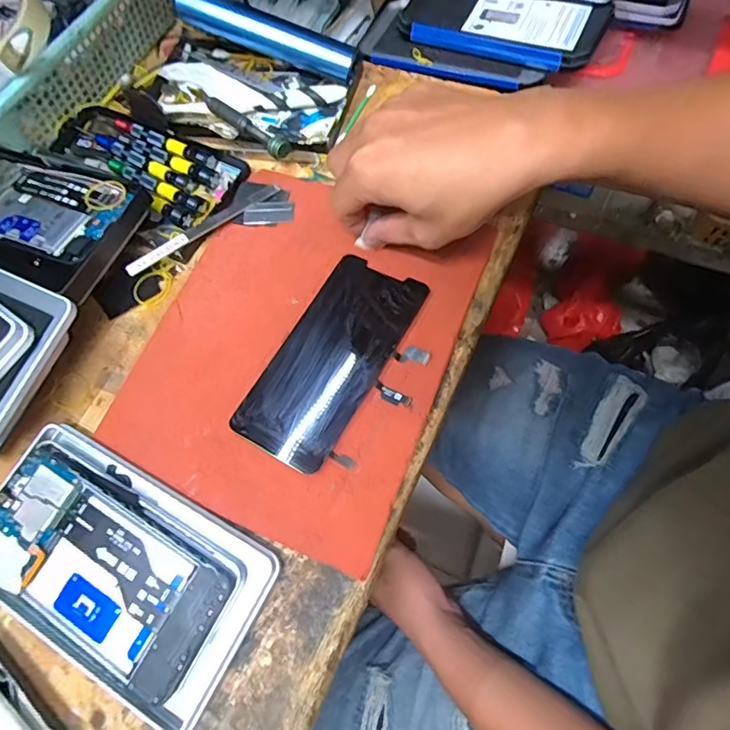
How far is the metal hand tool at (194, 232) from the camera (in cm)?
39.2
